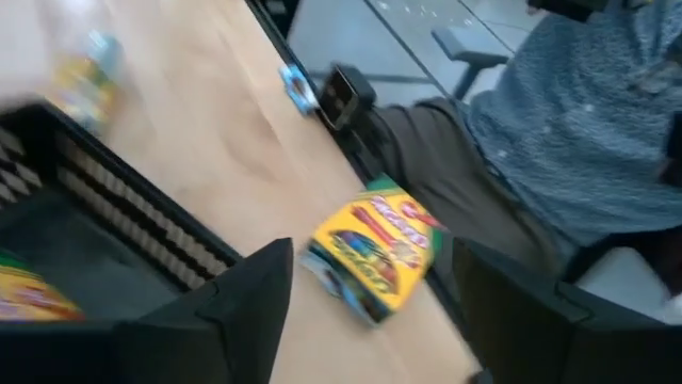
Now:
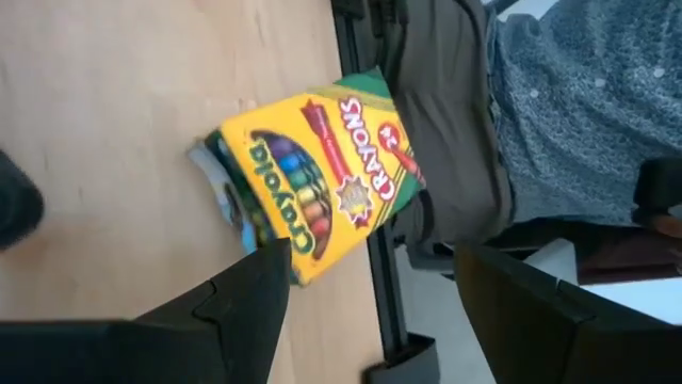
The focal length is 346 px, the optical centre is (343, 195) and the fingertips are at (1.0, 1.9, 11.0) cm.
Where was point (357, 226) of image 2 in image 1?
[413, 267]
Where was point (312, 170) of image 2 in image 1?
[370, 243]
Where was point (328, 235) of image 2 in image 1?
[397, 278]
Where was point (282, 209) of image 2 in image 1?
[362, 270]
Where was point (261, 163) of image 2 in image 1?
[341, 248]
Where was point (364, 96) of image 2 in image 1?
[382, 191]
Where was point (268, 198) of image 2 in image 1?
[352, 266]
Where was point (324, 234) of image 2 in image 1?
[395, 278]
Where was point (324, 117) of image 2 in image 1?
[365, 212]
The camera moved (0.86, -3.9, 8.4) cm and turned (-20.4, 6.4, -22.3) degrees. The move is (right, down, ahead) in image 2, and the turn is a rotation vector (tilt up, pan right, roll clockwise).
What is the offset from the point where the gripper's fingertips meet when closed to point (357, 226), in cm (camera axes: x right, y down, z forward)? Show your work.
Match in image 1: (413, 267)
Lens distortion: small
Corrected for the turn = (413, 267) rotated by (20.4, -6.4, 22.3) degrees = (365, 158)
Parallax in y = 158 − 226 = -68 px
Pixels from centre = 158 − 195 = -37 px
Depth = (focal length × move down − pixels from centre × move ahead) ÷ parallax = (346 × (-3.9) − (-37) × 8.4) ÷ (-68) = (-1349.4 − (-310.8)) ÷ (-68) = -1038.6 ÷ (-68) = 15.3 cm
Right of the camera = (x − centre x) × depth ÷ focal length = (357 − 343) × 15.3 ÷ 346 = 0.6 cm
Down from the camera = (y − centre y) × depth ÷ focal length = (226 − 195) × 15.3 ÷ 346 = 1.4 cm
From the fingertips = (right, down, depth) − fingertips = (0.6, 1.4, 15.3) − (1.0, 1.9, 11.0) = (-0.4, -0.5, 4.3) cm
Would the fingertips close on that exact spot? no
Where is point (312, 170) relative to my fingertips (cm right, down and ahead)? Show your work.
Match in image 1: (370, 243)
Lens distortion: small
Corrected for the turn = (370, 243) rotated by (20.4, -6.4, 22.3) degrees = (336, 121)
Parallax in y = 121 − 170 = -49 px
Pixels from centre = 121 − 195 = -74 px
Depth = (focal length × move down − pixels from centre × move ahead) ÷ parallax = (346 × (-3.9) − (-74) × 8.4) ÷ (-49) = (-1349.4 − (-621.6)) ÷ (-49) = -727.8 ÷ (-49) = 14.9 cm
Right of the camera = (x − centre x) × depth ÷ focal length = (312 − 343) × 14.9 ÷ 346 = -1.3 cm
Down from the camera = (y − centre y) × depth ÷ focal length = (170 − 195) × 14.9 ÷ 346 = -1.1 cm
From the fingertips = (right, down, depth) − fingertips = (-1.3, -1.1, 14.9) − (1.0, 1.9, 11.0) = (-2.3, -3.0, 3.9) cm
Would the fingertips close on that exact spot? no
